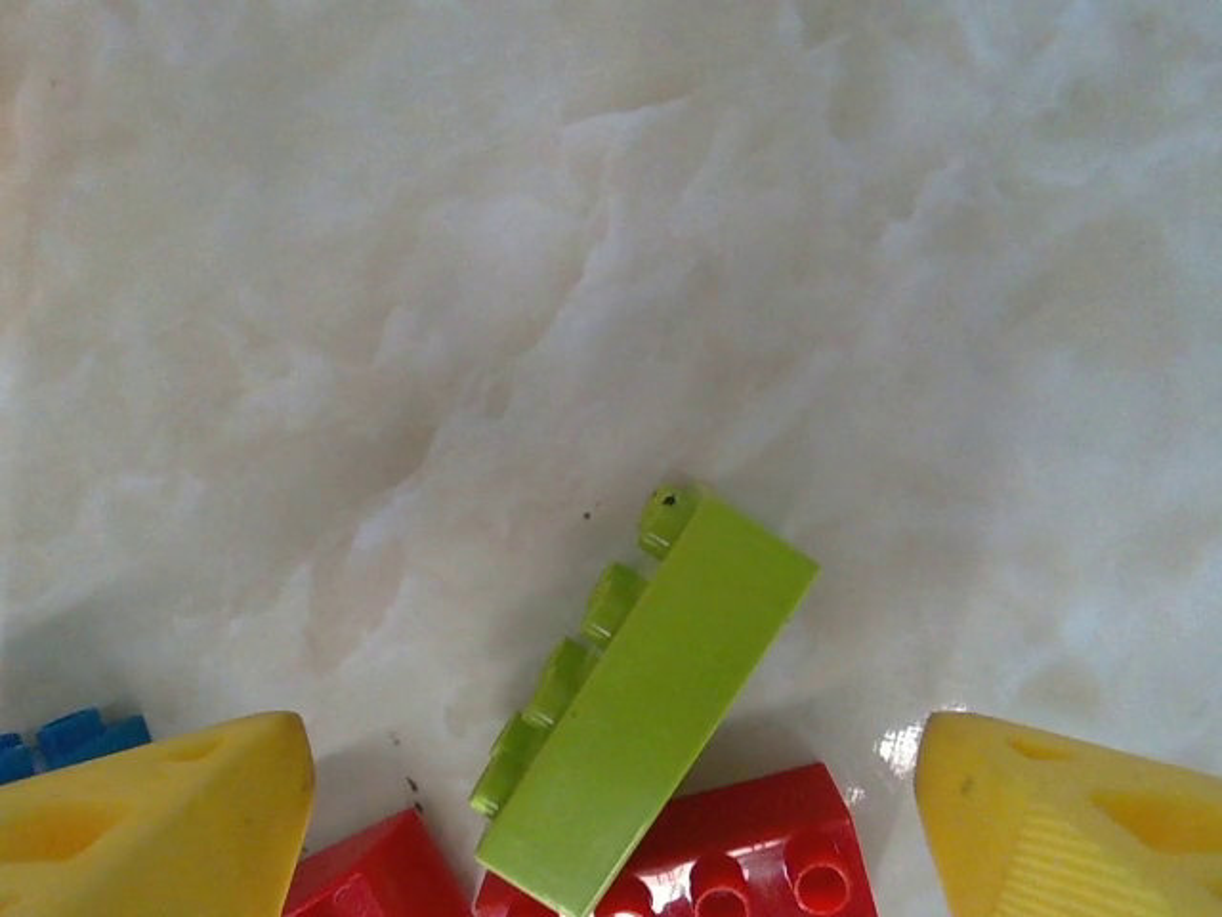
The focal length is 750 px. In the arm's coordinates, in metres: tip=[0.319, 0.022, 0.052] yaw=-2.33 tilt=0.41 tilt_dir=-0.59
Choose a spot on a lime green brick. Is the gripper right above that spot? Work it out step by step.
Lime green brick: pixel (650, 709)
Going straight down, the gripper lands at: (622, 708)
Offset right in the image ≈ 0.004 m
Offset up in the image ≈ 0.000 m
Image right, in the arm's axes = (cos(yaw), sin(yaw)) = (cos(-2.33), sin(-2.33)) = (-0.688, -0.725)
Image up, in the arm's axes = (-sin(yaw), cos(yaw)) = (0.725, -0.688)
Move = offset right × image right + offset up × image up = 0.004 × (-0.688, -0.725) + 0.000 × (0.725, -0.688) = (-0.003, -0.003) m
Target = tip + move = (0.319, 0.022) + (-0.003, -0.003) = (0.316, 0.019) m
Distance to move = √((-0.003)² + (-0.003)²) = 0.004 m
Lined up (within 0.02 m)? 0.004 < 0.02, so yes
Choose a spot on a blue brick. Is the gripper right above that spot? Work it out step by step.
Blue brick: pixel (67, 734)
Going straight down, the gripper lands at: (622, 708)
Offset right in the image ≈ -0.097 m
Offset up in the image ≈ -0.014 m
Image right, in the arm's axes = (cos(yaw), sin(yaw)) = (cos(-2.33), sin(-2.33)) = (-0.688, -0.725)
Image up, in the arm's axes = (-sin(yaw), cos(yaw)) = (0.725, -0.688)
Move = offset right × image right + offset up × image up = -0.097 × (-0.688, -0.725) + (-0.014) × (0.725, -0.688) = (0.057, 0.080) m
Target = tip + move = (0.319, 0.022) + (0.057, 0.080) = (0.376, 0.102) m
Distance to move = √(0.057² + 0.080²) = 0.098 m
Lined up (within 0.02 m)? 0.098 ≥ 0.02, so no
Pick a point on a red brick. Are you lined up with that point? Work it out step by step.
Red brick: pixel (764, 870)
Going straight down, the gripper lands at: (622, 708)
Offset right in the image ≈ 0.023 m
Offset up in the image ≈ -0.030 m
Image right, in the arm's axes = (cos(yaw), sin(yaw)) = (cos(-2.33), sin(-2.33)) = (-0.688, -0.725)
Image up, in the arm's axes = (-sin(yaw), cos(yaw)) = (0.725, -0.688)
Move = offset right × image right + offset up × image up = 0.023 × (-0.688, -0.725) + (-0.030) × (0.725, -0.688) = (-0.038, 0.004) m
Target = tip + move = (0.319, 0.022) + (-0.038, 0.004) = (0.281, 0.026) m
Distance to move = √((-0.038)² + 0.004²) = 0.038 m
Lined up (within 0.02 m)? 0.038 ≥ 0.02, so no
